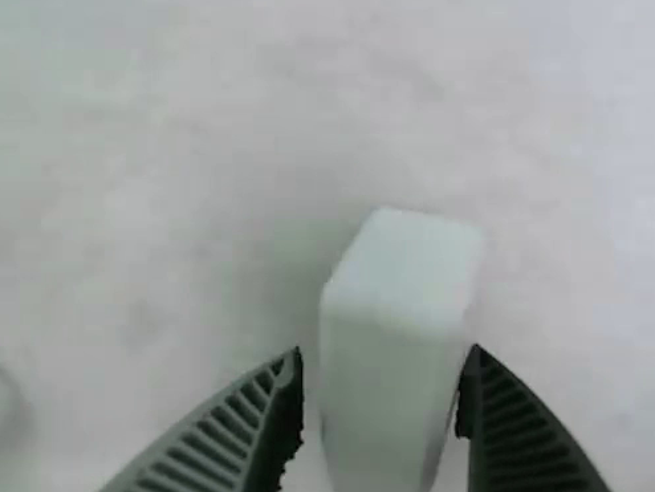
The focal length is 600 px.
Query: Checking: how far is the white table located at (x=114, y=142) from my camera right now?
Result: Around 10 cm
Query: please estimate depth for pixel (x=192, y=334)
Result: Around 12 cm
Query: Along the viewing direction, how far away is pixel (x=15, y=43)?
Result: Around 9 cm
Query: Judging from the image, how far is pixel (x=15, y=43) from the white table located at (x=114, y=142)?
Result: Around 2 cm
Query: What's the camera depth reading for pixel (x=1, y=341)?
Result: Around 12 cm
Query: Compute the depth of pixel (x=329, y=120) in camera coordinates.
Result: Around 10 cm
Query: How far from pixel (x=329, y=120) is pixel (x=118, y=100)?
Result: Around 3 cm
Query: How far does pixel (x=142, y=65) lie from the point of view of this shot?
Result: Around 10 cm
